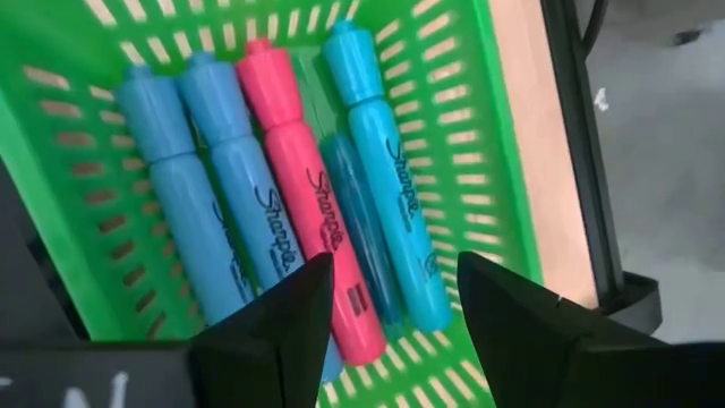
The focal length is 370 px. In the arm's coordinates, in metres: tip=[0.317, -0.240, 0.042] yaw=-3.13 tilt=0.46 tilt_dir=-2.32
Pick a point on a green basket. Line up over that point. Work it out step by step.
Green basket: at (482, 170)
Going straight down, the gripper lands at: (366, 255)
Error right in the image ≈ 0.027 m
Error up in the image ≈ 0.031 m
Image right, in the arm's axes = (cos(yaw), sin(yaw)) = (cos(-3.13), sin(-3.13)) = (-1.000, -0.012)
Image up, in the arm's axes = (-sin(yaw), cos(yaw)) = (0.012, -1.000)
Move = error right × image right + error up × image up = 0.027 × (-1.000, -0.012) + 0.031 × (0.012, -1.000) = (-0.027, -0.031) m
Goal = tip + move = (0.317, -0.240) + (-0.027, -0.031) = (0.290, -0.271) m
Distance to move = √((-0.027)² + (-0.031)²) = 0.041 m
Already lined up (within 0.02 m)? 0.041 ≥ 0.02, so no
